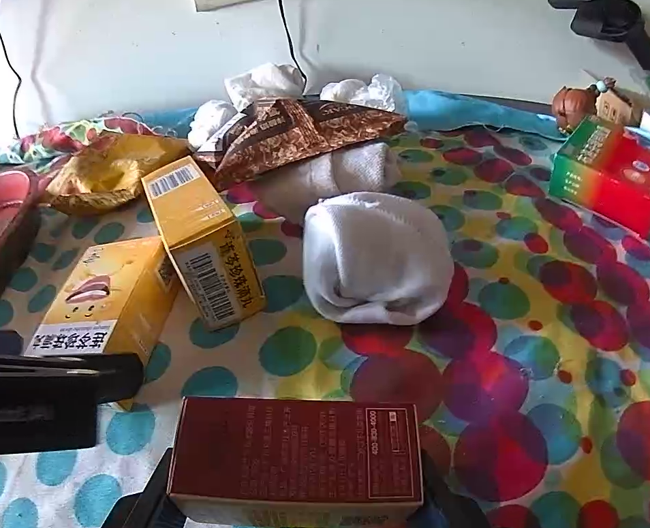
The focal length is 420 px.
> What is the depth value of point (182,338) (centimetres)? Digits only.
18.4
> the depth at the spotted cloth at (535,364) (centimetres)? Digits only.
14.9
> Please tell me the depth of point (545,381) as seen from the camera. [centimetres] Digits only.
14.2
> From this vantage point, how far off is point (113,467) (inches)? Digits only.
5.3
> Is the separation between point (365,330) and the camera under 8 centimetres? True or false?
false
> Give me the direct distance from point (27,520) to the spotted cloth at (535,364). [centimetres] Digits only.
22.0
